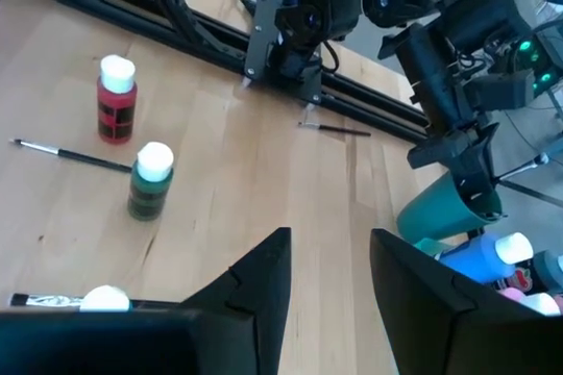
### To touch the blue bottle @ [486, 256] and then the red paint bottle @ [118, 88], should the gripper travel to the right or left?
left

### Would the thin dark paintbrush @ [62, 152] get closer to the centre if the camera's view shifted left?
yes

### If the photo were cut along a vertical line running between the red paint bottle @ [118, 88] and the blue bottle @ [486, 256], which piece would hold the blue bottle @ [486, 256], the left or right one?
right

